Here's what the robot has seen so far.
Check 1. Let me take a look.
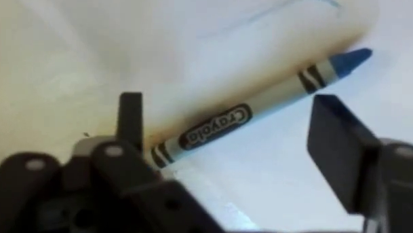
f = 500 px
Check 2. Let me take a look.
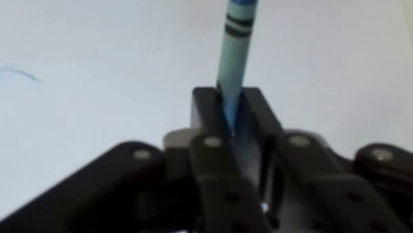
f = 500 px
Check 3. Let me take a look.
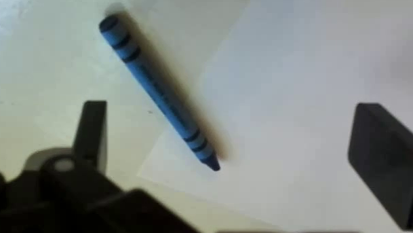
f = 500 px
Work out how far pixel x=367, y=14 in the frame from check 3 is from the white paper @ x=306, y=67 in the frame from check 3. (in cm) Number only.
2.7
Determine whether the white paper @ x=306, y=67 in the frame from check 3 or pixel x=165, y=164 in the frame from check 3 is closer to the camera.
white paper @ x=306, y=67 in the frame from check 3
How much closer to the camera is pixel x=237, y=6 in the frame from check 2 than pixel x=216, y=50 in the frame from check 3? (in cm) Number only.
3.5
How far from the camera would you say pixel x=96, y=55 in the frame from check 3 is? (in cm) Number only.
17.9
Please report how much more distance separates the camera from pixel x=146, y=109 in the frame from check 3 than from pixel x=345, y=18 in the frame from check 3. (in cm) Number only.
4.0
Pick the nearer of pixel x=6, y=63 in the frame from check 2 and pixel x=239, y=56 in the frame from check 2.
pixel x=239, y=56 in the frame from check 2
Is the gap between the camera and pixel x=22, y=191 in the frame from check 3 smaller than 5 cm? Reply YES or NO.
NO
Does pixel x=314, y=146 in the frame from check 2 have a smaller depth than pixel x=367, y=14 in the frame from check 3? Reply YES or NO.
YES
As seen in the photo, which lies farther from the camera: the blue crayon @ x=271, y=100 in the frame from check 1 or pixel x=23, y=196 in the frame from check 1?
blue crayon @ x=271, y=100 in the frame from check 1
